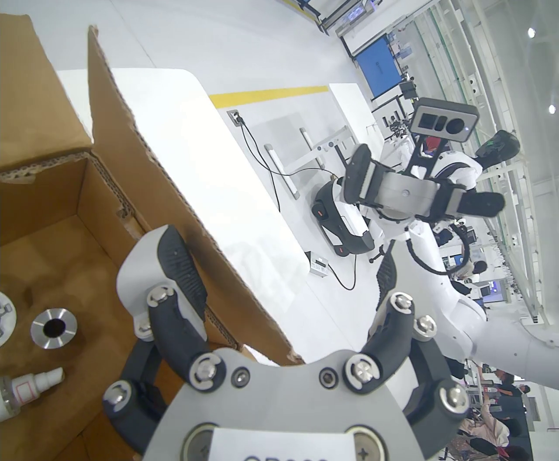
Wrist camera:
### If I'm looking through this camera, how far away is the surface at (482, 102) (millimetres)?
4658

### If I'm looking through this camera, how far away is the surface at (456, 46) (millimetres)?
4380

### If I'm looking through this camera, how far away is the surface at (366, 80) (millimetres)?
5078

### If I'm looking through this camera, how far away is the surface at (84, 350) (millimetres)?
227

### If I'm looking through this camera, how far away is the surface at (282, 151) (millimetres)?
1849

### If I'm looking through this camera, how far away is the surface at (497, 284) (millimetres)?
4075

